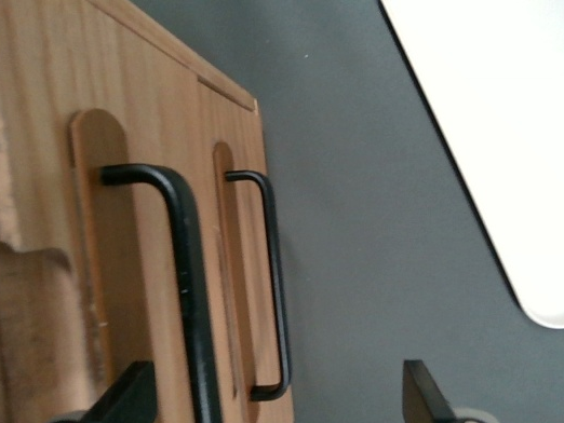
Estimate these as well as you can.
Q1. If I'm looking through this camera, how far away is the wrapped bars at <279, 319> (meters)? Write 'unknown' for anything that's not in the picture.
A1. unknown

Q2. Find the dark table. Give the pixel, then the depth in meters. Write 'unknown' for anything that's not in the picture.
A2. <362, 246>, 0.406 m

Q3. Give the 3D distance separating the surface at <509, 117> and the surface at <250, 195>. Use meters.
A3. 0.243 m

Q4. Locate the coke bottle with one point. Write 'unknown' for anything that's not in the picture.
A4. unknown

